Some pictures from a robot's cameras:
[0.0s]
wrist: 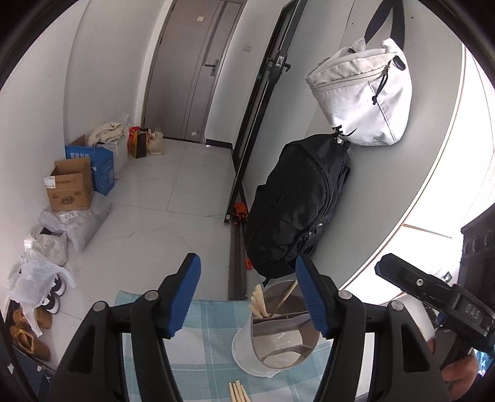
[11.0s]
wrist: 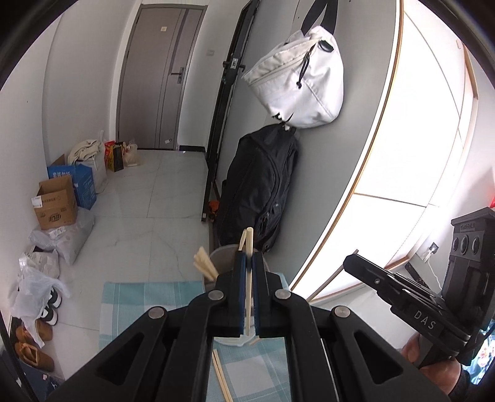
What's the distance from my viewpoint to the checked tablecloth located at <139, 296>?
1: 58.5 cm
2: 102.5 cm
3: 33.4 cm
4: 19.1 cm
3

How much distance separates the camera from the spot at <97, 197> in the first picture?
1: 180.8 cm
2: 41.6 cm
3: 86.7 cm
3

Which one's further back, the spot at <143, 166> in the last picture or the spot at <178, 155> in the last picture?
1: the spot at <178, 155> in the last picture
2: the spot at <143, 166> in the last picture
1

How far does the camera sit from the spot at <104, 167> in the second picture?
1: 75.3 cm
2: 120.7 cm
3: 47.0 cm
2

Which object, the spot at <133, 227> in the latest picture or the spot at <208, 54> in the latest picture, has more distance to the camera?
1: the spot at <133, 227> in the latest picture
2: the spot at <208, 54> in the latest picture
2

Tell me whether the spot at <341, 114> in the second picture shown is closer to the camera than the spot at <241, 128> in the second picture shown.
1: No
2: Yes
2

